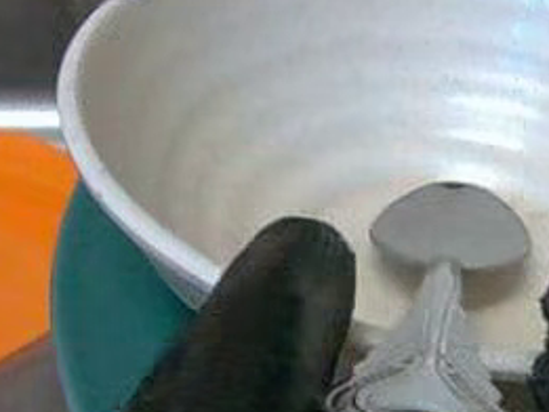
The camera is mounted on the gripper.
> I'd like to know the distance between the white bowl at column 245, row 91 and point column 407, row 268. Roughly is fine. Reply in plain English.
Around 6 centimeters.
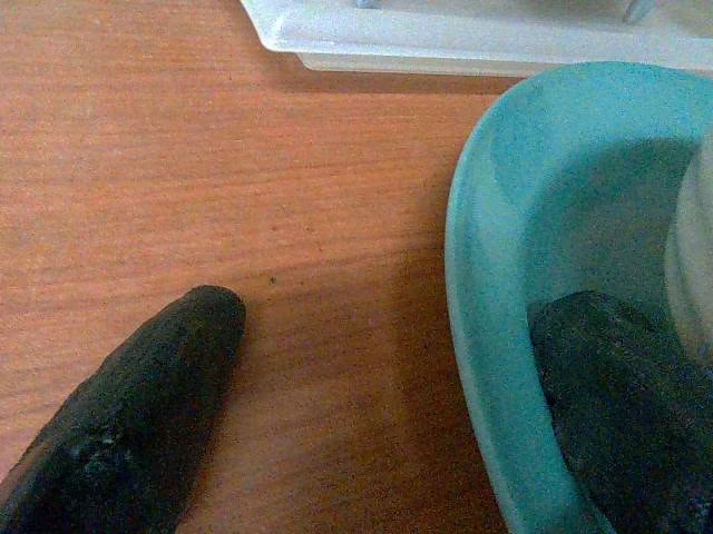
> I'd like to know the distance between the teal plate at column 525, row 278 and point column 341, row 259. Roughly is fine. Reply in plain English.
Around 5 centimeters.
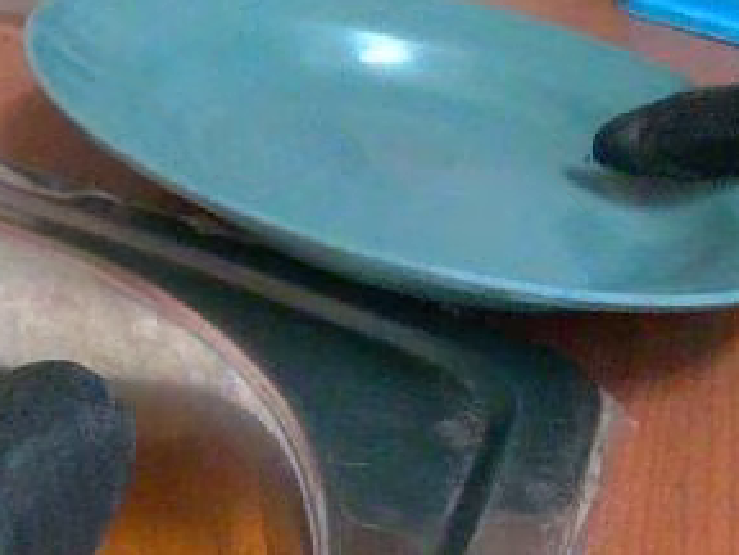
> I'd like to know the distance between point column 378, row 204 and point column 75, row 44. Roughly is fine. Reply in plain English.
Around 10 centimeters.
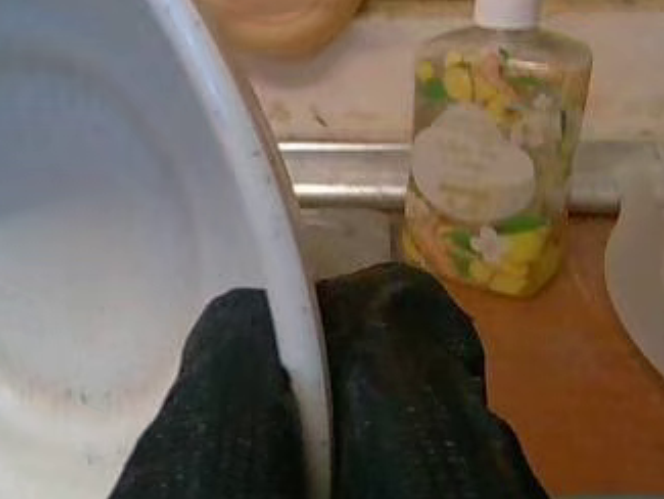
> I'd like to know the distance between point column 419, row 328 and the soap dispenser at column 495, row 160. Roughly is fine. Reply in plain English.
Around 34 centimeters.
